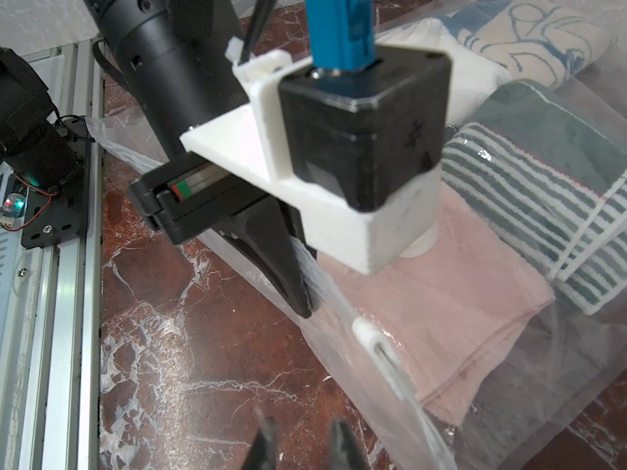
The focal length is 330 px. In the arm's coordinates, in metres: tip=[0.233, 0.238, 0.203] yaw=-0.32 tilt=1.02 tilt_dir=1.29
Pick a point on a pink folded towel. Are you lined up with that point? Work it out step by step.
Pink folded towel: at (453, 292)
Going straight down, the gripper lands at: (320, 451)
Error right in the image ≈ 0.113 m
Error up in the image ≈ 0.106 m
Image right, in the arm's axes = (cos(yaw), sin(yaw)) = (cos(-0.32), sin(-0.32)) = (0.949, -0.315)
Image up, in the arm's axes = (-sin(yaw), cos(yaw)) = (0.315, 0.949)
Move = error right × image right + error up × image up = 0.113 × (0.949, -0.315) + 0.106 × (0.315, 0.949) = (0.141, 0.065) m
Target = tip + move = (0.233, 0.238) + (0.141, 0.065) = (0.374, 0.303) m
Length of the move = √(0.141² + 0.065²) = 0.155 m
Lined up (within 0.02 m)? 0.155 ≥ 0.02, so no
